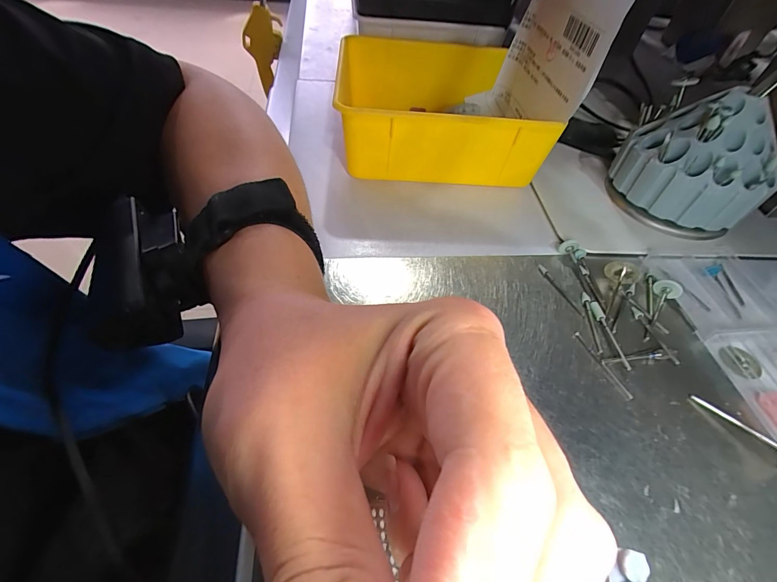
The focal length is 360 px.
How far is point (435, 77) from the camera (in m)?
0.298
